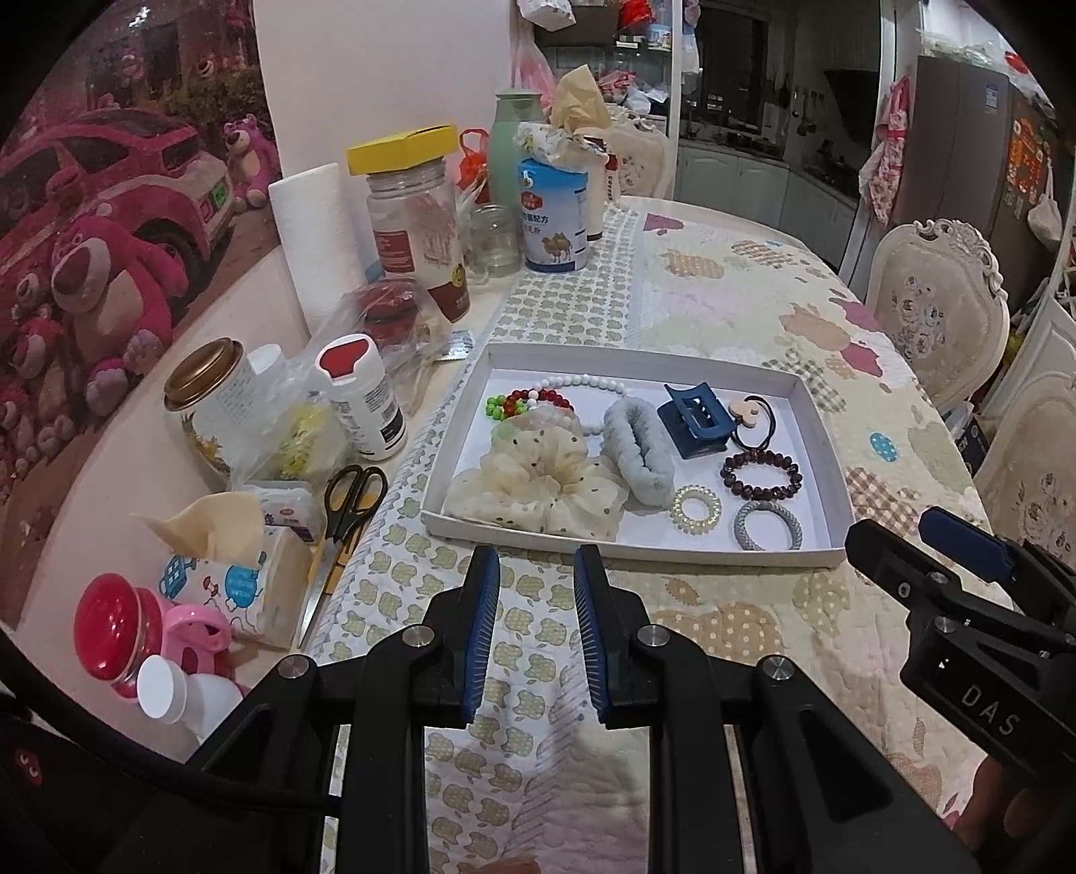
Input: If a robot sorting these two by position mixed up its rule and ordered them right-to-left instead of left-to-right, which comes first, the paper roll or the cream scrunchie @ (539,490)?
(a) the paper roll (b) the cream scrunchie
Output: (b)
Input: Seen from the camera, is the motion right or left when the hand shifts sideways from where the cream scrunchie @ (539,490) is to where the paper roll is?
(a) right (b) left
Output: (b)
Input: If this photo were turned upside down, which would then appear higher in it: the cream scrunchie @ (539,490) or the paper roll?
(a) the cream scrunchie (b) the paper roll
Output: (a)
